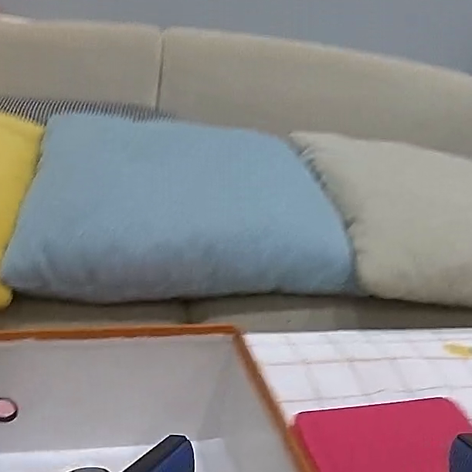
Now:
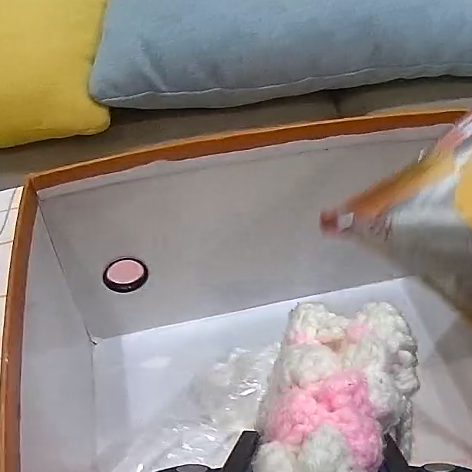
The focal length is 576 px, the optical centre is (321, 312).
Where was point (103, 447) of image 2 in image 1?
out of view
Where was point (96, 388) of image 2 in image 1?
out of view
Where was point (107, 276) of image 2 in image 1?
out of view
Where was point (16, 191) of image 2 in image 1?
out of view
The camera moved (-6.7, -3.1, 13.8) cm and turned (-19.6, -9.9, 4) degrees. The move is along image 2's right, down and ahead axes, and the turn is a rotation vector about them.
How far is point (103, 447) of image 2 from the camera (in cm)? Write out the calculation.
Same point in image 1: out of view, so can't triangulate
Depth by eye ≈ 25.8 cm
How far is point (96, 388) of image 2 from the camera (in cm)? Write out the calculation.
Same point in image 1: out of view, so can't triangulate
Depth by eye ≈ 28.0 cm
